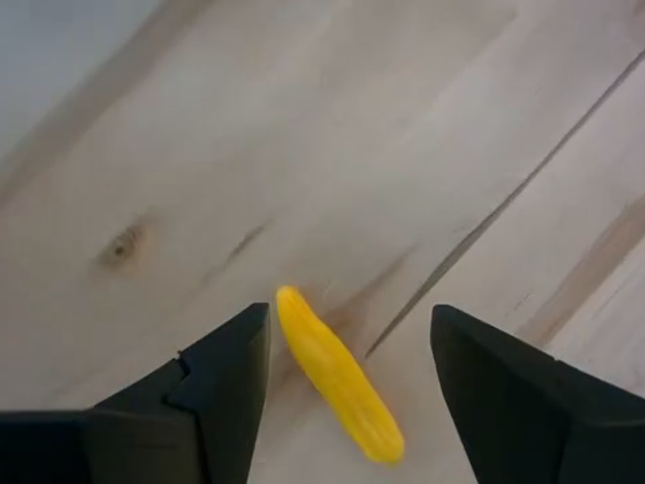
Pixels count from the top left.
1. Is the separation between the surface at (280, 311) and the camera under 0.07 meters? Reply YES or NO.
NO
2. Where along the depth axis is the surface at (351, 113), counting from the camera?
About 15.1 centimeters.
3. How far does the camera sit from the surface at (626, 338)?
It's about 15.9 centimeters away.
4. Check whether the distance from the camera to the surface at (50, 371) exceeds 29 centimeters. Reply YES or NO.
NO
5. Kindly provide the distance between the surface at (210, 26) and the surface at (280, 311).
9.8 centimeters or so.
